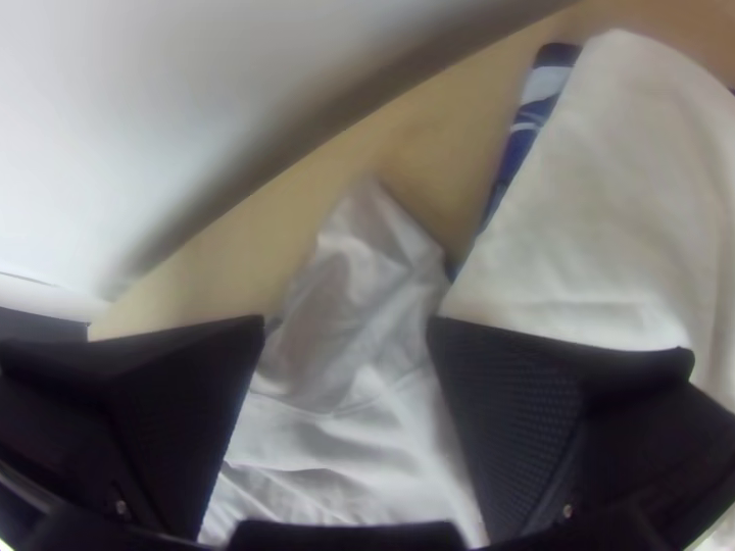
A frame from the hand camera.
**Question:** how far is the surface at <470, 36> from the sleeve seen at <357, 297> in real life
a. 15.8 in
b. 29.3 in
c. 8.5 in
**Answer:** a

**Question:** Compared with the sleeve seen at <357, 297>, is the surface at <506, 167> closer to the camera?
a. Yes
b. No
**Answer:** a

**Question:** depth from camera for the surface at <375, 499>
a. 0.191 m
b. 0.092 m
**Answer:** a

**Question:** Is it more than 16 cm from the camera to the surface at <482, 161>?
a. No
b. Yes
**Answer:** b

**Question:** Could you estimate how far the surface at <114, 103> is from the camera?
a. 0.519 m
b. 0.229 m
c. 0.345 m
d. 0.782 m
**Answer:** c

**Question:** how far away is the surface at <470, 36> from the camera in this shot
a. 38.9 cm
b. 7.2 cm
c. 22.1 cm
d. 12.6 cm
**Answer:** a

